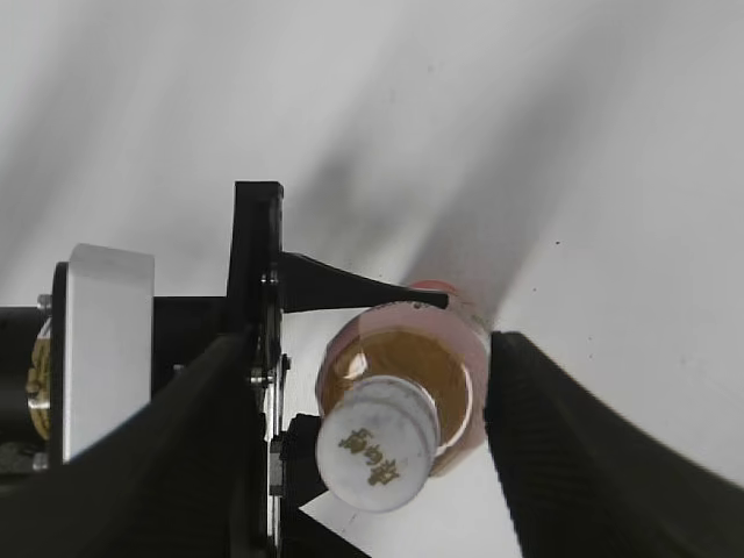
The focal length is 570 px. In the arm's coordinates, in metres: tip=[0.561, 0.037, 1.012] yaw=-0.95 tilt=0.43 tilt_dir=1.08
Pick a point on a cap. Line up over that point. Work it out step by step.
Cap: at (379, 453)
Spot straight below the gripper: (412, 317)
Gap right in the image ~ -0.003 m
Gap up in the image ~ -0.026 m
Image right, in the arm's axes = (cos(yaw), sin(yaw)) = (cos(-0.95), sin(-0.95)) = (0.582, -0.813)
Image up, in the arm's axes = (-sin(yaw), cos(yaw)) = (0.813, 0.582)
Move = gap right * image right + gap up * image up = -0.003 * (0.582, -0.813) + (-0.026) * (0.813, 0.582) = (-0.023, -0.013) m
Goal = tip + move = (0.561, 0.037) + (-0.023, -0.013) = (0.538, 0.024) m
Length of the move = sqrt((-0.023)**2 + (-0.013)**2) = 0.026 m
Lined up before moving (within 0.02 m)? 0.026 >= 0.02, so no
